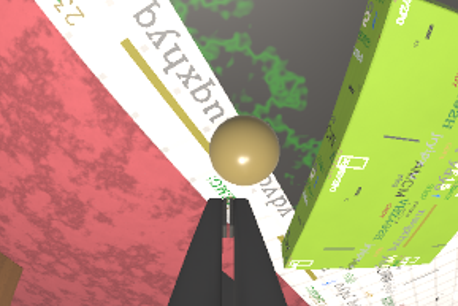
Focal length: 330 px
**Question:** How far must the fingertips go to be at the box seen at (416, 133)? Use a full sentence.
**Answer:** Right now, the box seen at (416, 133) is 11.6 centimetres from the gripper tips.

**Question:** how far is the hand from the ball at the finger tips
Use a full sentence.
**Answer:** The gap between the jaw tips and the ball is about 2.8 centimetres.

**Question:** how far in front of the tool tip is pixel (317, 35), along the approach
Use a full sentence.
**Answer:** Moving straight along its axis, the tool tip reaches the level of pixel (317, 35) after 5.7 centimetres.

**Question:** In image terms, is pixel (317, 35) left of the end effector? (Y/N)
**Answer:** N.

